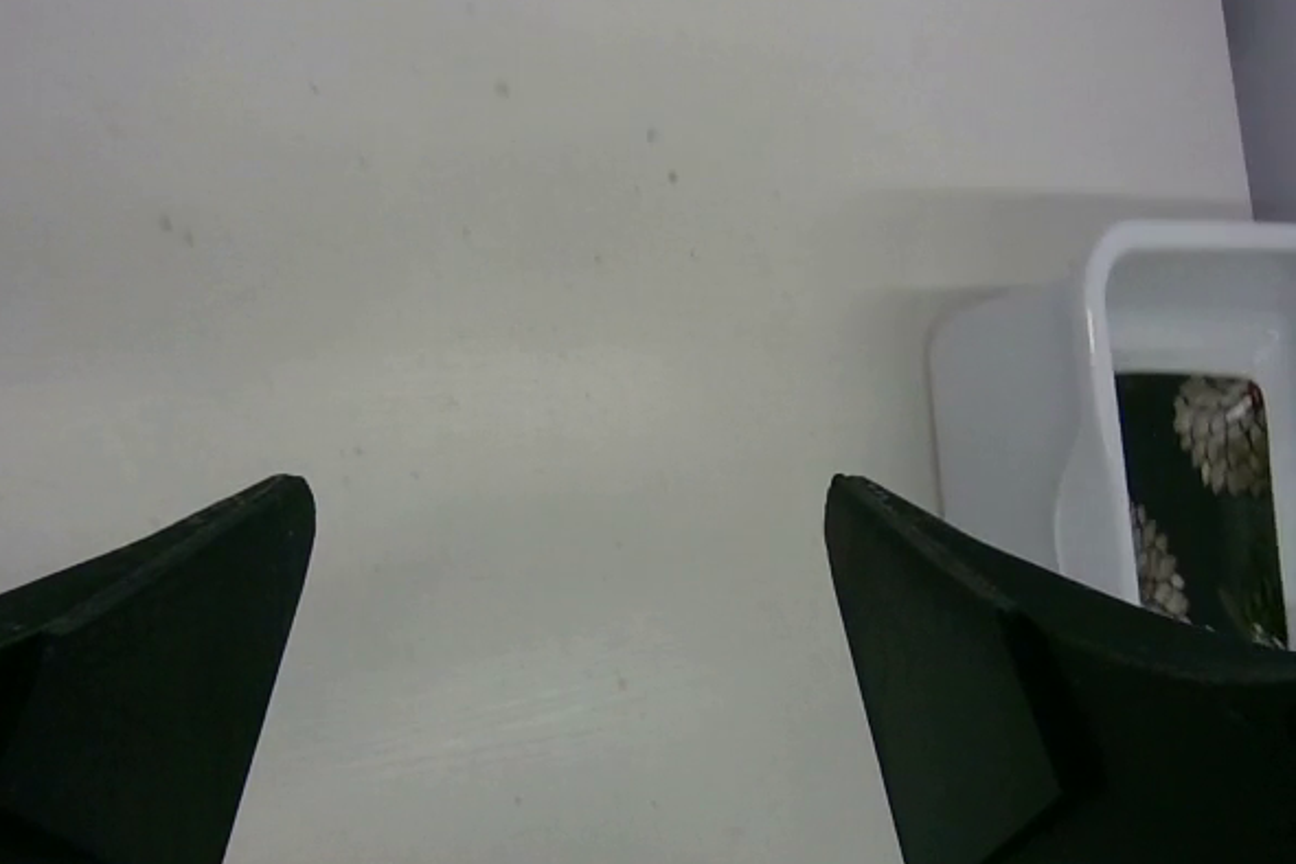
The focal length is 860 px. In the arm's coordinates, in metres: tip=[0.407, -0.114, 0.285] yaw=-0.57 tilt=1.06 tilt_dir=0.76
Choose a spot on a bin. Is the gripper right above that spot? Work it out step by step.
Bin: pixel (1093, 389)
Where the gripper would land: (361, 502)
Error right in the image: about 0.317 m
Error up in the image: about 0.051 m
Image right, in the arm's axes = (cos(yaw), sin(yaw)) = (cos(-0.57), sin(-0.57)) = (0.842, -0.540)
Image up, in the arm's axes = (-sin(yaw), cos(yaw)) = (0.540, 0.842)
Move = error right * image right + error up * image up = 0.317 * (0.842, -0.540) + 0.051 * (0.540, 0.842) = (0.294, -0.128) m
New position = tip + move = (0.407, -0.114) + (0.294, -0.128) = (0.701, -0.242) m
Length of the move = sqrt(0.294^2 + (-0.128)^2) = 0.321 m
Lined up (within 0.02 m)? 0.321 >= 0.02, so no
